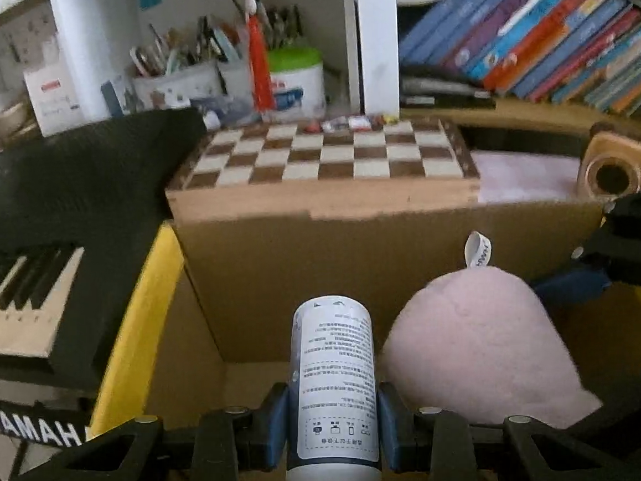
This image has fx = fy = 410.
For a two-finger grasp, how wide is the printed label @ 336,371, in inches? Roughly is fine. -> 1in.
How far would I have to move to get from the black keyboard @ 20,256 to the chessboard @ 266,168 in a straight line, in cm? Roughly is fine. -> 29cm.
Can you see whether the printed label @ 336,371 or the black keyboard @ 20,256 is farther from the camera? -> The black keyboard.
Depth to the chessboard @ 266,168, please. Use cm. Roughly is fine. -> 37cm.
